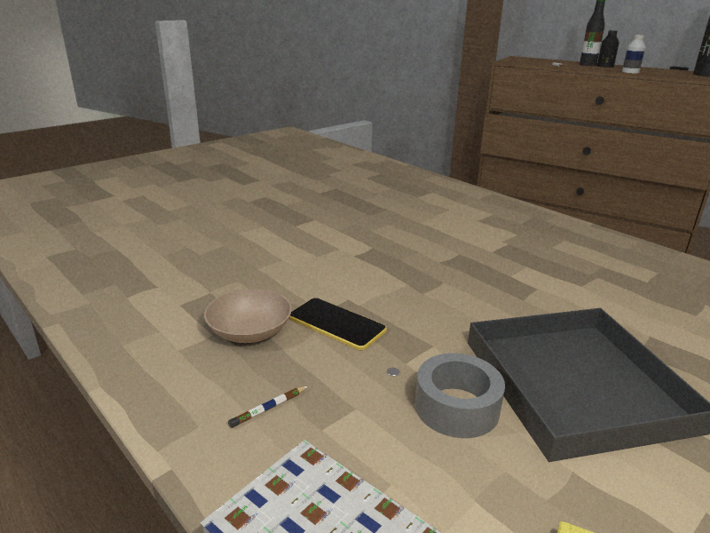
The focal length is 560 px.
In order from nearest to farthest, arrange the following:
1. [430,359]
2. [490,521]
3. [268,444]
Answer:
[490,521], [268,444], [430,359]

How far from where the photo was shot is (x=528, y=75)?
2027 mm

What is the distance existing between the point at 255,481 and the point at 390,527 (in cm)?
15.2

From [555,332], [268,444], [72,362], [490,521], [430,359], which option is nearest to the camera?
[490,521]

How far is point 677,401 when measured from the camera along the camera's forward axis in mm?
761

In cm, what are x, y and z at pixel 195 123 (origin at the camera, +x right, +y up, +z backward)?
(-64.0, 57.2, -224.1)

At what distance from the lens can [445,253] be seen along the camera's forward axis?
116.7 centimetres

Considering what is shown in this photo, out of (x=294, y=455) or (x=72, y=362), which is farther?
(x=72, y=362)

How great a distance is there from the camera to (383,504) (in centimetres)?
57.4

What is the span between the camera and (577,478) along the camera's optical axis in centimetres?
64.9

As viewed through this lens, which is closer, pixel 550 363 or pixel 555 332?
pixel 550 363

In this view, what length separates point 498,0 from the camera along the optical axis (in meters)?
2.569

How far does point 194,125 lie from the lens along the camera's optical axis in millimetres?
2241

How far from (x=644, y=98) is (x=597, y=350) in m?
1.354

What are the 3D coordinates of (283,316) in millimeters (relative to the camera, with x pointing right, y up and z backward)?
(-116, -81, -906)

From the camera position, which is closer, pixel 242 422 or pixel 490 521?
pixel 490 521

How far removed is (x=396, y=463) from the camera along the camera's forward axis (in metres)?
0.664

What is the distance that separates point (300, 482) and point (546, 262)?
0.744 meters

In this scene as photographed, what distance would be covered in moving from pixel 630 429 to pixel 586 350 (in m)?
0.205

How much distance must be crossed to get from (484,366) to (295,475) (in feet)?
0.973

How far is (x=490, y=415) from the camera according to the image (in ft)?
2.284

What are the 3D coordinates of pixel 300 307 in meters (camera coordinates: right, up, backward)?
(-0.093, -0.070, -0.952)

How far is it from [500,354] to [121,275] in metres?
0.705
